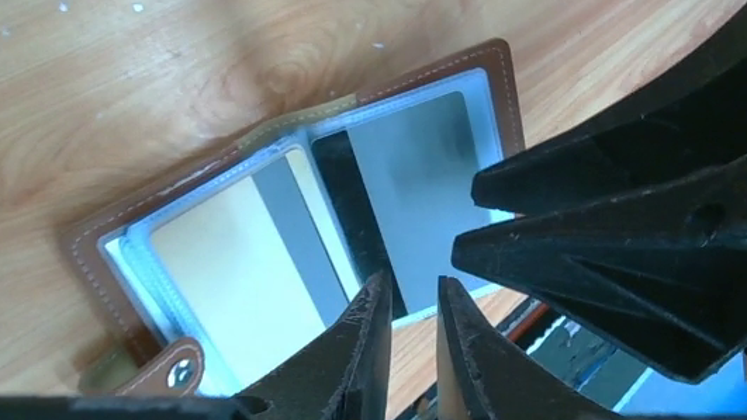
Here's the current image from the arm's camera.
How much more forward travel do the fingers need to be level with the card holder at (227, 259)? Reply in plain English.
The gripper's remaining advance to be level with the card holder at (227, 259) is 3 centimetres.
